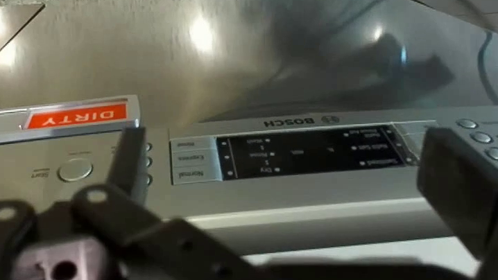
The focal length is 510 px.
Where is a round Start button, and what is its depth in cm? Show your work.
Pixel: (75, 170)
Edge pixels: (58, 176), (91, 163)
Size in the image = sqrt((91 - 58)**2 + (176 - 163)**2) = 35 px
Physical size ~ 2.2 cm
Distance = focal length * physical size / size in the image = 510 * 2.2 / 35 = 32.1 cm
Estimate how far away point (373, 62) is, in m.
0.515
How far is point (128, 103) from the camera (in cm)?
41.5
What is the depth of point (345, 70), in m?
0.494
